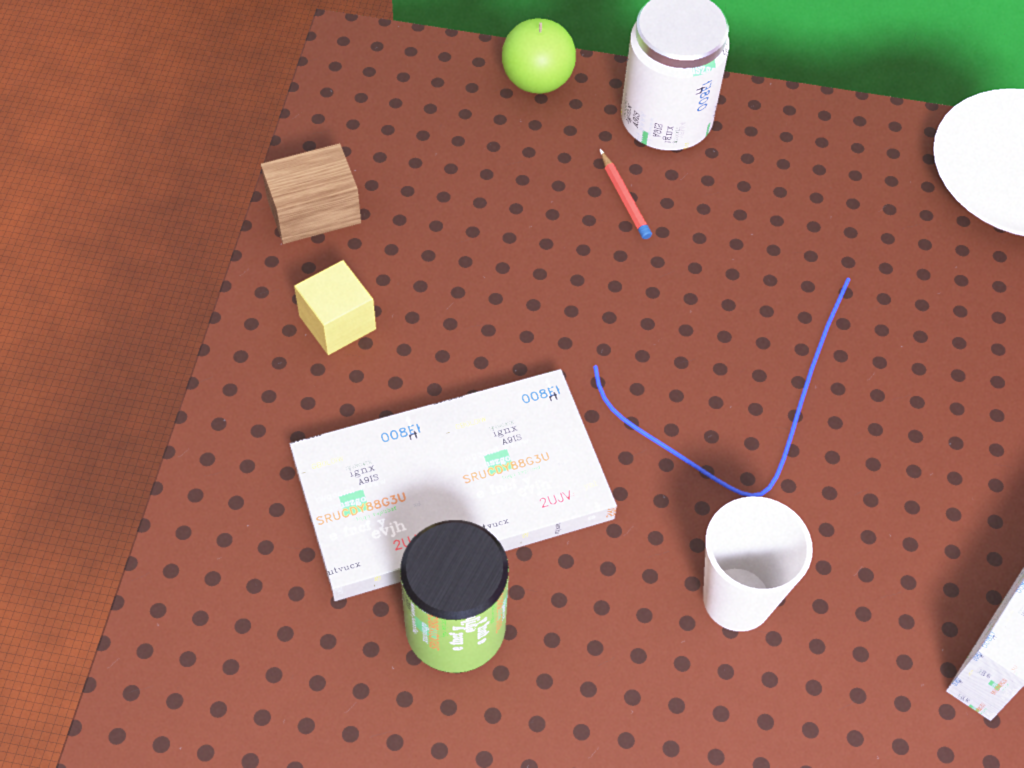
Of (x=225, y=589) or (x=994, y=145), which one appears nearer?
(x=225, y=589)

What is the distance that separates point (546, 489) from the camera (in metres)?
1.148

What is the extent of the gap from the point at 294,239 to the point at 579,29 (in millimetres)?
685

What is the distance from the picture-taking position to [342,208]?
1.278 m

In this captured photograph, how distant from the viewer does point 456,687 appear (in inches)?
42.97

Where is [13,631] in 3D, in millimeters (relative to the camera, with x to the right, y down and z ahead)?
(-693, 344, 2091)

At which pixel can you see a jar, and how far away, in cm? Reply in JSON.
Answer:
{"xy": [674, 72], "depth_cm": 126.6}

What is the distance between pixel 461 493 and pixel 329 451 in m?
0.108

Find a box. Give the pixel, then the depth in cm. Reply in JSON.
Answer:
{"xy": [451, 471], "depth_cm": 115.4}

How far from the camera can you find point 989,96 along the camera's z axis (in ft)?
4.461

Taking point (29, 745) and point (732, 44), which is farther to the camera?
point (29, 745)

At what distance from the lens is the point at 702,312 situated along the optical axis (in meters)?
1.266

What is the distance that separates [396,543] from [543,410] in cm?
16.1

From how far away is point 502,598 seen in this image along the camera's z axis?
1025 mm

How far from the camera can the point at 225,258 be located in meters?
2.425

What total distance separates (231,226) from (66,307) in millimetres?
293

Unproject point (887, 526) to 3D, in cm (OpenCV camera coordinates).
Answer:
(29.2, 11.1, 116.7)

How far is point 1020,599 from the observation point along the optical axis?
104.8 cm

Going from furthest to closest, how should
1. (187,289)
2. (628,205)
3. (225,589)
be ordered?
(187,289) > (628,205) > (225,589)
